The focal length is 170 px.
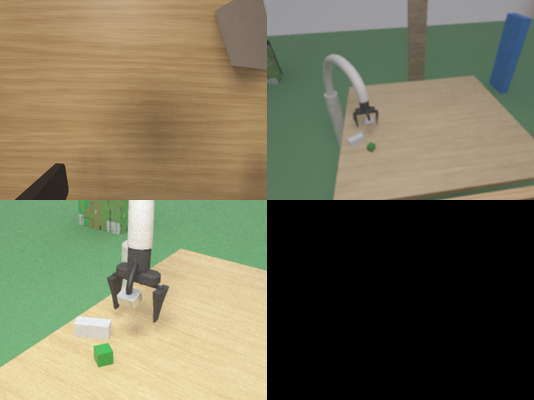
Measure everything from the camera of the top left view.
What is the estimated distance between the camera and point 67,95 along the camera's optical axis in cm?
10.2

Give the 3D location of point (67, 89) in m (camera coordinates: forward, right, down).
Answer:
(0.101, -0.040, -0.006)

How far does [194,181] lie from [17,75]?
0.433 ft

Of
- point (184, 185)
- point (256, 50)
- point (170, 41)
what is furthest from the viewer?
point (184, 185)

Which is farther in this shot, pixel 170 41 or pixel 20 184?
pixel 20 184

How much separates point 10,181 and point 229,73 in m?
0.161

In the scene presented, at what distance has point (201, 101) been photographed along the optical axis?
0.101 m

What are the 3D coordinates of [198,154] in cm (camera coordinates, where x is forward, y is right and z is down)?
(11.1, 4.3, 3.6)

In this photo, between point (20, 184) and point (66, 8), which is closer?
point (66, 8)

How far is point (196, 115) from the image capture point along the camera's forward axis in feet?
0.341

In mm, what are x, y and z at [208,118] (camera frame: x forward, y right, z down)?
(104, 46, 11)

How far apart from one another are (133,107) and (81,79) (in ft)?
0.115

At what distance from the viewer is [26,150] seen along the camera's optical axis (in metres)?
0.112

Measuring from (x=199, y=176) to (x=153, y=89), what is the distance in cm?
6.9

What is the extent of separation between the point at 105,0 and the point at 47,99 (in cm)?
6.6

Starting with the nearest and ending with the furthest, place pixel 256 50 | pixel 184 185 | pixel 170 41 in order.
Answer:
pixel 256 50
pixel 170 41
pixel 184 185

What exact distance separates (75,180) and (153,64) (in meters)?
0.095

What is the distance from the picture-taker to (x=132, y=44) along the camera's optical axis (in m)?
0.094

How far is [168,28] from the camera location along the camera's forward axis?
91 millimetres

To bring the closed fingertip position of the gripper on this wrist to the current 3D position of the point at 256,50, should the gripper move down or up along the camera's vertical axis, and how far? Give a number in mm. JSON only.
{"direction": "up", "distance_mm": 55}

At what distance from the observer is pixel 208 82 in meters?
0.098

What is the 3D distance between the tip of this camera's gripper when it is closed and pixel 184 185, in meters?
0.052

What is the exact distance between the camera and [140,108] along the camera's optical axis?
10.3 centimetres

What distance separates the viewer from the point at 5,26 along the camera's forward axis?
9.3cm

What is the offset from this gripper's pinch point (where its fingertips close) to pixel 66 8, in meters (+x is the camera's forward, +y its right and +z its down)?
(0.015, -0.055, -0.083)
